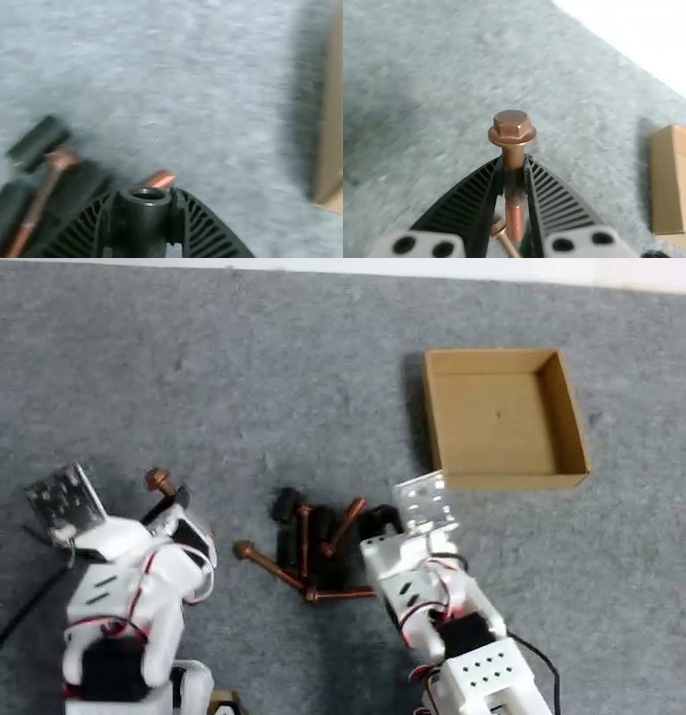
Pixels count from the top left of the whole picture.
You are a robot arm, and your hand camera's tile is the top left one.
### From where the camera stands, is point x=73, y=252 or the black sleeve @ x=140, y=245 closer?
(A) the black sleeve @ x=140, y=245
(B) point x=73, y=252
B

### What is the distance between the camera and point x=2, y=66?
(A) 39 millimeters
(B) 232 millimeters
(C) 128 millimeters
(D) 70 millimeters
B

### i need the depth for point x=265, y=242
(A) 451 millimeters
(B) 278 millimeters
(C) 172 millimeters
C

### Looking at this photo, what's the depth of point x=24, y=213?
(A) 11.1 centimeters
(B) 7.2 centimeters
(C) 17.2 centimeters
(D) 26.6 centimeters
C

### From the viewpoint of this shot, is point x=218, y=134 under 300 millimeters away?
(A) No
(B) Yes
B

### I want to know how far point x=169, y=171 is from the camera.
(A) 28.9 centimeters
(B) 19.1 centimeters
B

